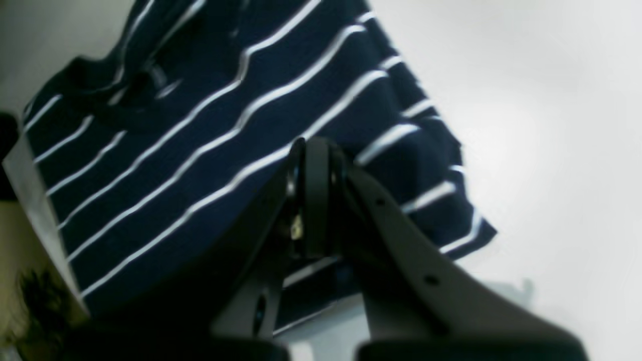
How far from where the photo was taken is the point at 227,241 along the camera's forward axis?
0.067 m

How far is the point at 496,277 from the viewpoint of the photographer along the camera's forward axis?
140 millimetres

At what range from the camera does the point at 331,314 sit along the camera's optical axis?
174 mm

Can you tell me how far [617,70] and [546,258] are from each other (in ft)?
0.298

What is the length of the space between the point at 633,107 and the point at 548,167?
0.134 feet

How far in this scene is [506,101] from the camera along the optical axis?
0.445 ft

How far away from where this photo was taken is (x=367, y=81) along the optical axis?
139 millimetres

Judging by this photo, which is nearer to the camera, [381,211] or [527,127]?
[381,211]

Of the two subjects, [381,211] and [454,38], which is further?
[454,38]

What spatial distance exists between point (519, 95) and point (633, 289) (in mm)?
101

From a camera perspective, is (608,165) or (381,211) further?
(608,165)

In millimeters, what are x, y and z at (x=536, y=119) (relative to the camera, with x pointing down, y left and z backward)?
(-30, -104, -132)

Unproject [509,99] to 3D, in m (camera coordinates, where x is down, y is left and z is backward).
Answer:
(-0.041, -0.093, -0.135)

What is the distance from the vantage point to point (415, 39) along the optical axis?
0.148 metres

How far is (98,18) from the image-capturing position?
0.247 m

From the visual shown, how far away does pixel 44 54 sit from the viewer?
0.911 feet

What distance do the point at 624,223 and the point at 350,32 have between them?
0.514ft

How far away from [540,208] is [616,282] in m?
0.044

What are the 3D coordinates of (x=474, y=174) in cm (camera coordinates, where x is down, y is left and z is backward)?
(-0.3, -7.9, -14.2)

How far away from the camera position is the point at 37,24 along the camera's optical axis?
27.8cm

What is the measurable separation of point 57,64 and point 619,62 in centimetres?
43.1
